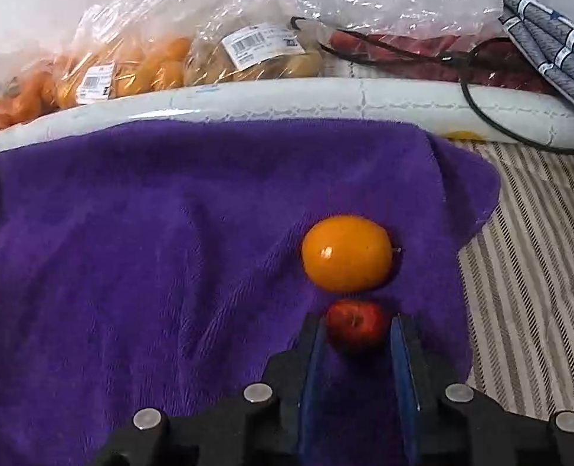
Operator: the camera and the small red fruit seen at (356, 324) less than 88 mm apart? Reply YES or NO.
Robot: NO
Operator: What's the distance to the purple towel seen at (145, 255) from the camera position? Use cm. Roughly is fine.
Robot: 18
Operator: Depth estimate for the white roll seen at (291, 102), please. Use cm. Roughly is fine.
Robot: 20
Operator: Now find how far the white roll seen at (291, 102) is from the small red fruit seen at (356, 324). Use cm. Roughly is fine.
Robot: 14
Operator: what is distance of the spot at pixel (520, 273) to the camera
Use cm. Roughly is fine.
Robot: 15
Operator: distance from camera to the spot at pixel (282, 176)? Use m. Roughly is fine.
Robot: 0.19
